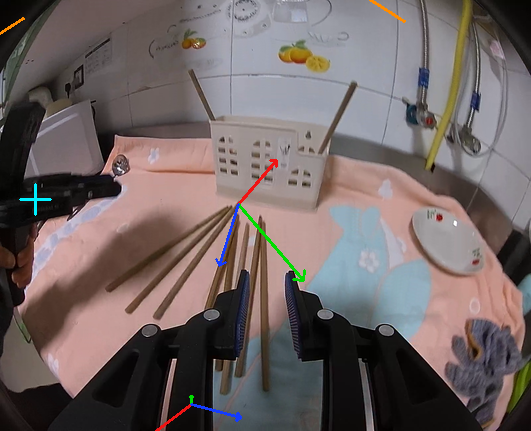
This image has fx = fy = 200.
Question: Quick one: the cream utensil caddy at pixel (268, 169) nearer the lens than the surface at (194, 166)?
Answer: yes

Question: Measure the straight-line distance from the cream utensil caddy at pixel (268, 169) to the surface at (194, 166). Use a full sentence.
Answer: The distance from the cream utensil caddy at pixel (268, 169) to the surface at (194, 166) is 8.2 in.

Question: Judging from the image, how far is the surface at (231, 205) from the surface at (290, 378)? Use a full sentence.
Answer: The vector from the surface at (231, 205) to the surface at (290, 378) has a length of 11.1 in.

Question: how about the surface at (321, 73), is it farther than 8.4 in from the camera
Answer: yes

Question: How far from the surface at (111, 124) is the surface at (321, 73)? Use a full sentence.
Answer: The straight-line distance between the surface at (321, 73) and the surface at (111, 124) is 25.2 in.

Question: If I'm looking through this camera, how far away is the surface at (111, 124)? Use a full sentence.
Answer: In this image, the depth of the surface at (111, 124) is roughly 18.5 in.

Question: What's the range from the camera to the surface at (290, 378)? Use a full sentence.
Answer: From the lens, the surface at (290, 378) is about 6.0 in away.

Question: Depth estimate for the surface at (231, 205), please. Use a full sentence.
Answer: The image puts the surface at (231, 205) at a depth of 14.0 in.

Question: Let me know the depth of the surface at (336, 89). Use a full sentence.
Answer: Seen from the camera, the surface at (336, 89) lies at a depth of 12.3 in.

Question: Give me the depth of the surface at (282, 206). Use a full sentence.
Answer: By my estimate, the surface at (282, 206) is 13.9 in from the camera.

